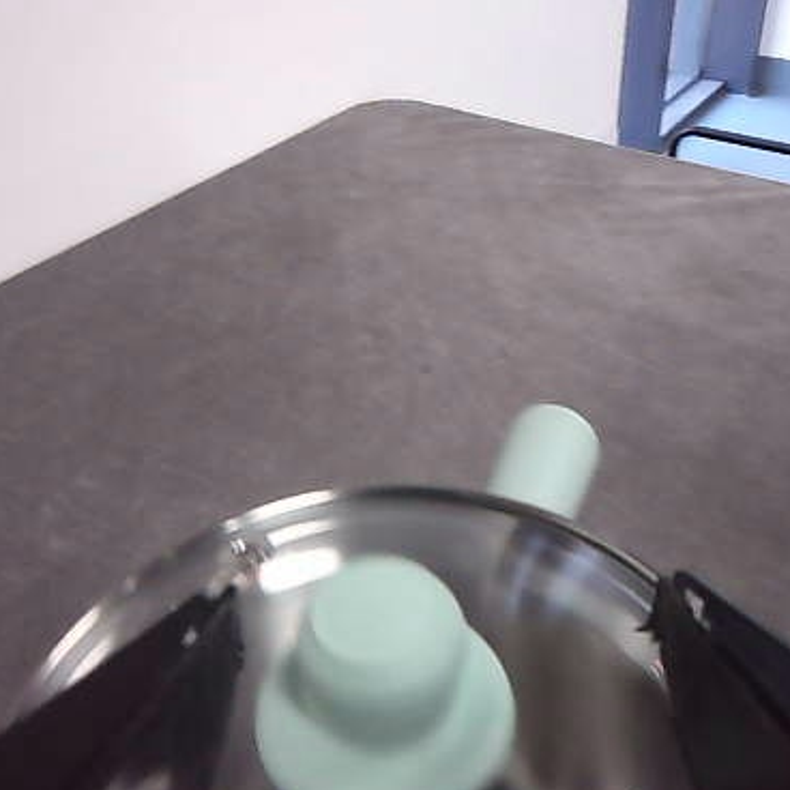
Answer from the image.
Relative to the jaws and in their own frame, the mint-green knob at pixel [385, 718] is 13 mm to the left, 47 mm down and 36 mm forward.
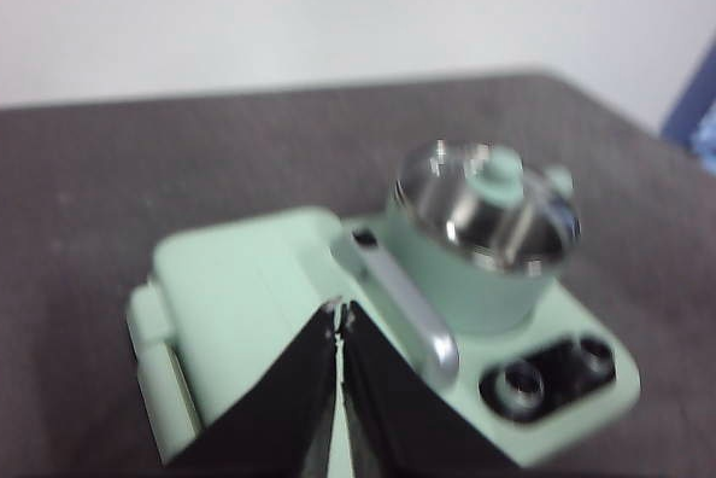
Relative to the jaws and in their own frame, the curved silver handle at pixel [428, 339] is 57 mm to the right, 147 mm down and 195 mm forward.
